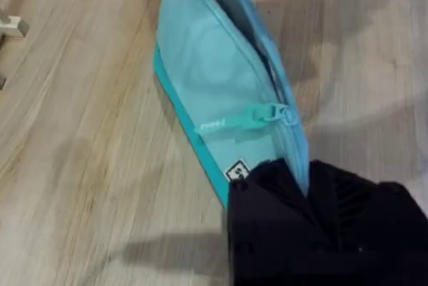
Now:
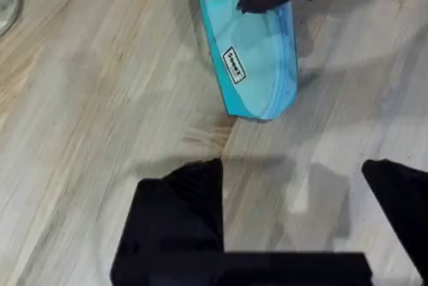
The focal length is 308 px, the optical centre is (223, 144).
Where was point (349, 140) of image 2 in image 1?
hidden
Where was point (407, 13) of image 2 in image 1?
[404, 70]
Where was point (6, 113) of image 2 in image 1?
out of view
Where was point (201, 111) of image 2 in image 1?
[207, 248]
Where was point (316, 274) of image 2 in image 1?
on the gripper
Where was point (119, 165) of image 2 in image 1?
out of view
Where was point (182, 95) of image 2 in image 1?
[179, 233]
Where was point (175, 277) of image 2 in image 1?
on the gripper
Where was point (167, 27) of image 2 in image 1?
[142, 153]
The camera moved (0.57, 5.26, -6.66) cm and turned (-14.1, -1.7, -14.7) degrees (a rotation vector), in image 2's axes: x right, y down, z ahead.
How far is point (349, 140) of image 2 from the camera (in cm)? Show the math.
In image 1: hidden, so can't triangulate
Depth ~ 33.5 cm
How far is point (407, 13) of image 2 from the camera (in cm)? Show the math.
In image 1: (404, 70)
Lens distortion: small
With the camera's turn undone = (404, 70) rotated by (14.1, 1.7, 14.7) degrees = (455, 38)
Shift in x = 455 - 407 = 48 px
Pixels from centre = 455 - 223 = 232 px
Depth = (focal length * move right - pixels from centre * move ahead) / shift = (308 * 0.57 - 232 * (-6.66)) / 48 = (175.56 - (-1545.12)) / 48 = 1720.68 / 48 = 35.8 cm
